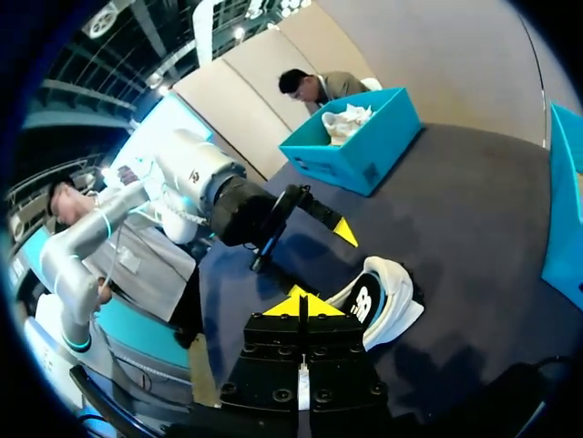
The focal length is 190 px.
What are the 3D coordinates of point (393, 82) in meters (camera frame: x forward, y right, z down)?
(1.044, 0.681, -1.076)

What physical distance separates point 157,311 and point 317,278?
87.4 cm

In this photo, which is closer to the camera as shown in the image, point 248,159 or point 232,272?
point 232,272

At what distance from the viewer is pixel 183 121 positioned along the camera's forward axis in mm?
1335

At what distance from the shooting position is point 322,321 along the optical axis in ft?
0.265

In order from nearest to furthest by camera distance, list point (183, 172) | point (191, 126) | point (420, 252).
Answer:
point (183, 172)
point (420, 252)
point (191, 126)

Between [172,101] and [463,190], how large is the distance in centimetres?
208.8

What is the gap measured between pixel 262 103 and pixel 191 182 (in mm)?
2020

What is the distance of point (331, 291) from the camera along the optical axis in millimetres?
343

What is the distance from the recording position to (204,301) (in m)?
0.627

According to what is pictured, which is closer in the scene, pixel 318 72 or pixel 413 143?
pixel 413 143

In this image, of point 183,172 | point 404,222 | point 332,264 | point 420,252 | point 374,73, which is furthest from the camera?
point 374,73

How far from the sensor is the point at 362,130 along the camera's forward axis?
351 millimetres

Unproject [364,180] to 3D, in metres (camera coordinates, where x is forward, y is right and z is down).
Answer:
(0.403, 0.134, -0.097)

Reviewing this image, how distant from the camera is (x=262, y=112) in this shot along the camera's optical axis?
180.9cm

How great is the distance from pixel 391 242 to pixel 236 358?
446 millimetres

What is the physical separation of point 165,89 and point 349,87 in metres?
1.683

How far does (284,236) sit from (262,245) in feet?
0.938

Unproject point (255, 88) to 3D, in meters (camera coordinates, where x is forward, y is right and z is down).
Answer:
(1.691, -0.540, -1.496)

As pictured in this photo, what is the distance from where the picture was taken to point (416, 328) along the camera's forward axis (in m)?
0.209

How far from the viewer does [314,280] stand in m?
0.384

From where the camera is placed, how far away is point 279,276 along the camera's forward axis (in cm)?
25.1

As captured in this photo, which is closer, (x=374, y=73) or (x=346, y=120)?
(x=346, y=120)
